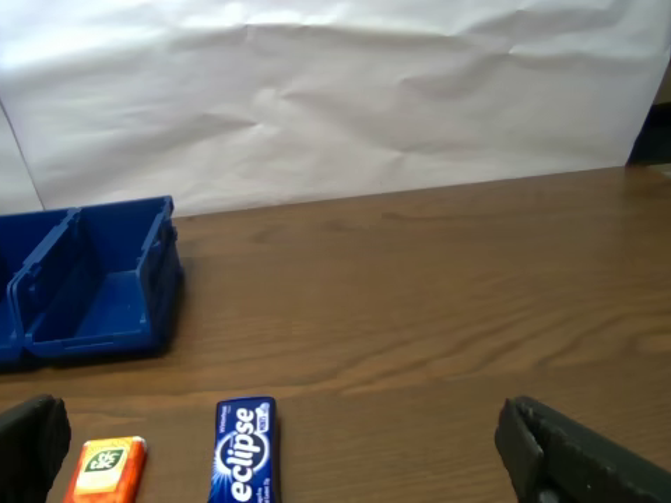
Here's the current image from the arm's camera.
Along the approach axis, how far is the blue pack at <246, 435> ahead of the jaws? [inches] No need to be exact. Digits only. 5
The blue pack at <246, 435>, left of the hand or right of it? left
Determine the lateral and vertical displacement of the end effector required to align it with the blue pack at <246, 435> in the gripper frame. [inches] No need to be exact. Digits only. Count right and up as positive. [-1, -6]
